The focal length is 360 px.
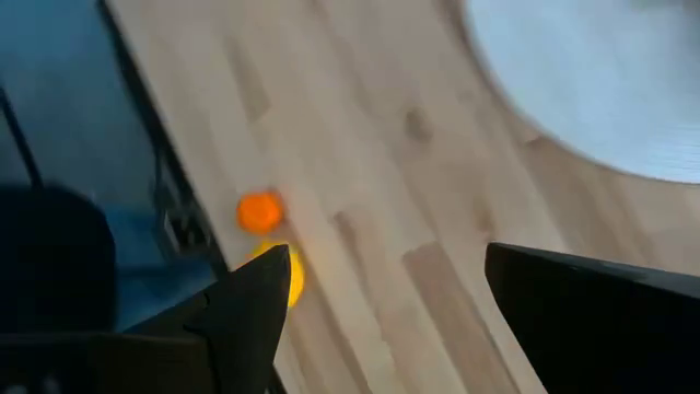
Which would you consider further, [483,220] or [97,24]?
[97,24]

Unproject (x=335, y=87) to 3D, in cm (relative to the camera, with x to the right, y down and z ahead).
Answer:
(-2.2, -10.6, 34.2)

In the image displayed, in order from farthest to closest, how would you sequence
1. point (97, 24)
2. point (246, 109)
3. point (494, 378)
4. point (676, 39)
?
1. point (97, 24)
2. point (246, 109)
3. point (494, 378)
4. point (676, 39)

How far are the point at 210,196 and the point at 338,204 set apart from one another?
0.152m

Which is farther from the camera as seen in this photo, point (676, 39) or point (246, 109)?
point (246, 109)

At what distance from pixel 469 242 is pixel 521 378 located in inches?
5.05

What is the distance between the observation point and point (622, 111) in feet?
0.895

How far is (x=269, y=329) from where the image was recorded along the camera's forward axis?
8.7cm

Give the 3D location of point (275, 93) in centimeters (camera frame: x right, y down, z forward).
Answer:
(-8.5, -10.6, 36.3)

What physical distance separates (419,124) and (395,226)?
0.096 meters

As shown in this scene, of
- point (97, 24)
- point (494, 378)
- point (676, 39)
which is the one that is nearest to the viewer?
point (676, 39)

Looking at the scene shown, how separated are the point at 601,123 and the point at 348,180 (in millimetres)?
216

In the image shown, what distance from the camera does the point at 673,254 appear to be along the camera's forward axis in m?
0.272

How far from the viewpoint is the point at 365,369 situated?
35.4 cm

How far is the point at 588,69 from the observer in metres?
0.277

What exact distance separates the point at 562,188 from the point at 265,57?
1.004 ft

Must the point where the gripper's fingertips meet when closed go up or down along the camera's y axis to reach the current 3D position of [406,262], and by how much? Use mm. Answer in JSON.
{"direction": "down", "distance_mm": 42}

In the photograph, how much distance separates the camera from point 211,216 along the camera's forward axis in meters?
0.396

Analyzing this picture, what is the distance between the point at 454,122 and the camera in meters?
0.312

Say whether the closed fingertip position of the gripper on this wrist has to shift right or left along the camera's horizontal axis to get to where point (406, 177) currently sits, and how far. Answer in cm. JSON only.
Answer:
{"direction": "right", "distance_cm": 3.4}

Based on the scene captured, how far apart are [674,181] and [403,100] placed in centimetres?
22.1

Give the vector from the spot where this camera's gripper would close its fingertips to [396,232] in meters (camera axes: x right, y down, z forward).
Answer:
(0.025, 0.015, 0.225)

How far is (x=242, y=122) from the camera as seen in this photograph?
0.376 m

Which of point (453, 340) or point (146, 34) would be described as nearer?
point (453, 340)

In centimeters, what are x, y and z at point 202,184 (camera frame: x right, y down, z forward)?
(-17.4, -1.4, 39.6)

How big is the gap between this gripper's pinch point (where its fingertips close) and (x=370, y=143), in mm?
237

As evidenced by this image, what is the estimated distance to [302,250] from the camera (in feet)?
1.195
